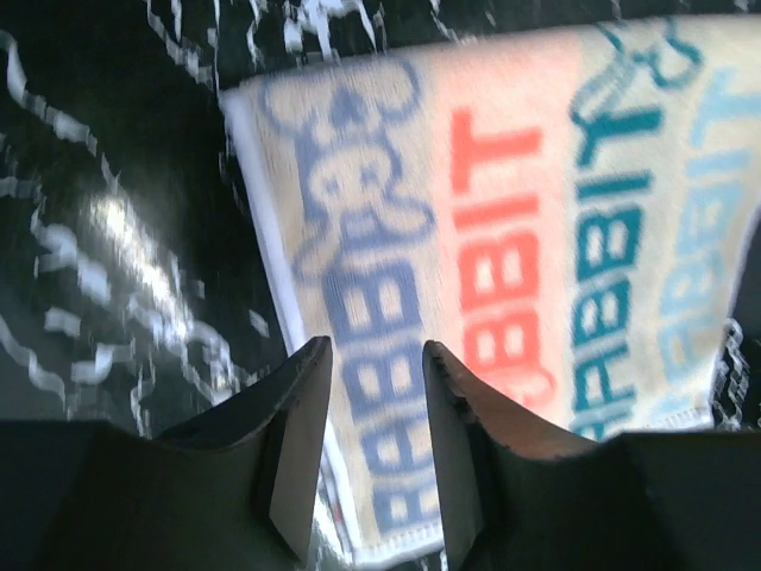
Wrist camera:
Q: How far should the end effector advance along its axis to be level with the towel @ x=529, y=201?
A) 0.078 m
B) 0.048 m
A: A
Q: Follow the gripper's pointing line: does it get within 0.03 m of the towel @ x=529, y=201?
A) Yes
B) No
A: B
